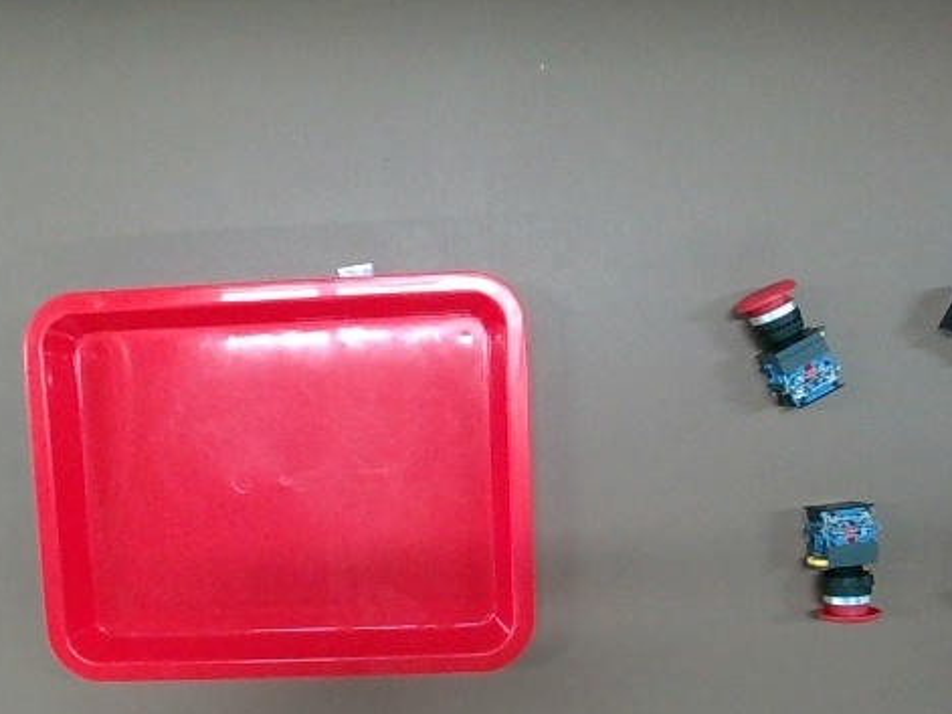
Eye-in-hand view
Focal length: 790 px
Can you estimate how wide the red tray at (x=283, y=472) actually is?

approximately 12.9 inches

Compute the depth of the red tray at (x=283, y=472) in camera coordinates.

approximately 21.4 inches

